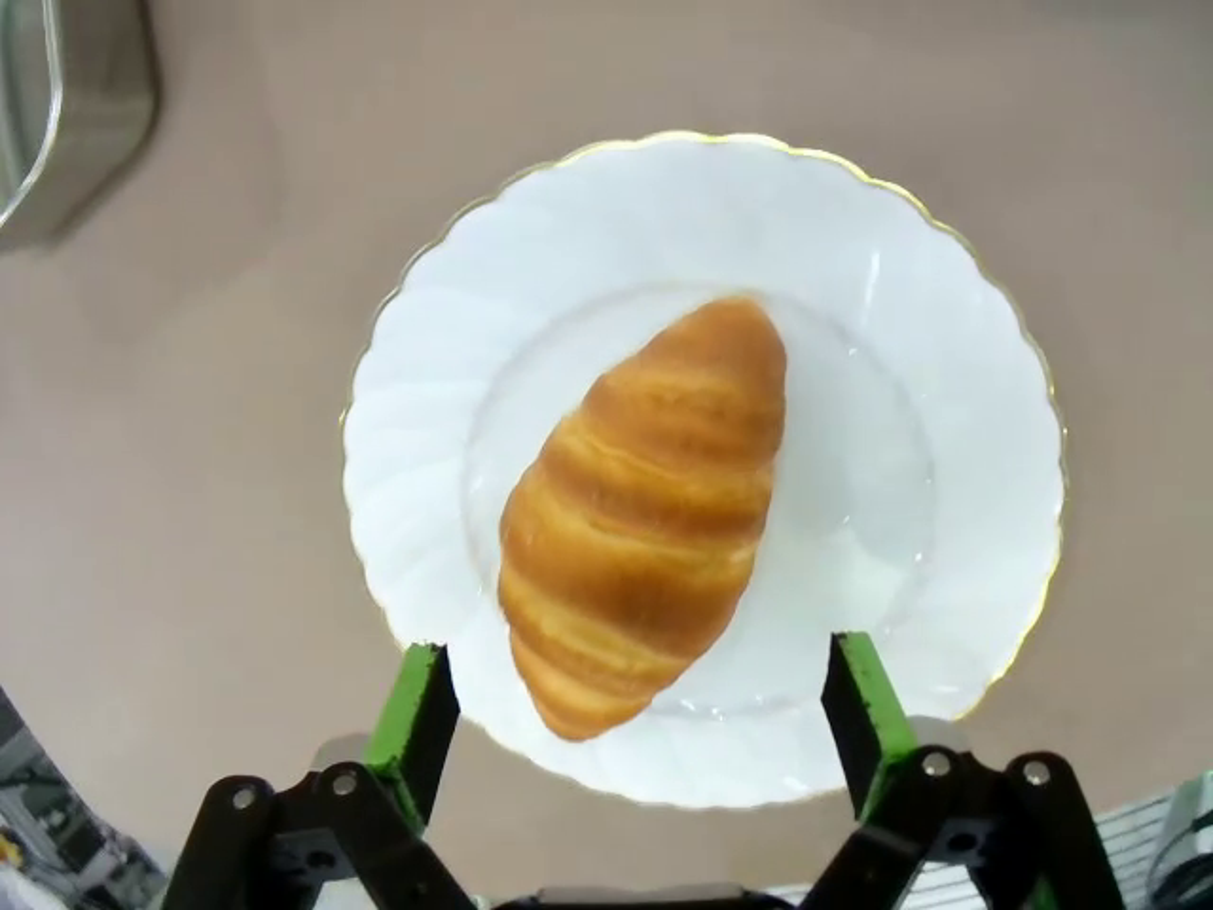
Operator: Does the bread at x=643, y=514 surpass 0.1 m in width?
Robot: No.
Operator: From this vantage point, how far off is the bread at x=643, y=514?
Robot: 16.2 cm.
